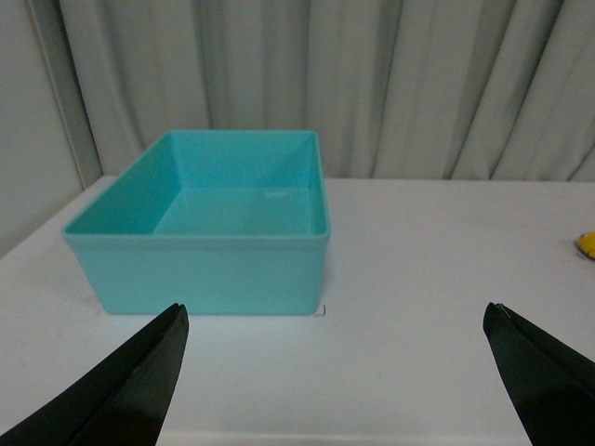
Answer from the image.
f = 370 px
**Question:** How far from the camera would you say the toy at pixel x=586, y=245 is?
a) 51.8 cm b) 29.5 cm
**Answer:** a

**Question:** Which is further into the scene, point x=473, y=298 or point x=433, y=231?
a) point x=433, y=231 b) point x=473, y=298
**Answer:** a

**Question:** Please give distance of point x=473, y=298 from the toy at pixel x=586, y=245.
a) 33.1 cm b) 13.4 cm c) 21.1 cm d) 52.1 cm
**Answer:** c

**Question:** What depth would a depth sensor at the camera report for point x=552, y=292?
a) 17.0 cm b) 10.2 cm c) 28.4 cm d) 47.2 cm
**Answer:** d

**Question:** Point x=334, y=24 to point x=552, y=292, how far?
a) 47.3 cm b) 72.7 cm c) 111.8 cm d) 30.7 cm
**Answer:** a

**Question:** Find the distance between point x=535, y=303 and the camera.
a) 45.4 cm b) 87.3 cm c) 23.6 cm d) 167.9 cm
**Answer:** a

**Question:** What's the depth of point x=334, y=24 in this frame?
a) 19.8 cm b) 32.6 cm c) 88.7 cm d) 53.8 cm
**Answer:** d

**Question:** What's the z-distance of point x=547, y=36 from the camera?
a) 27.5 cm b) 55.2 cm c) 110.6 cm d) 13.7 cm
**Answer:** b

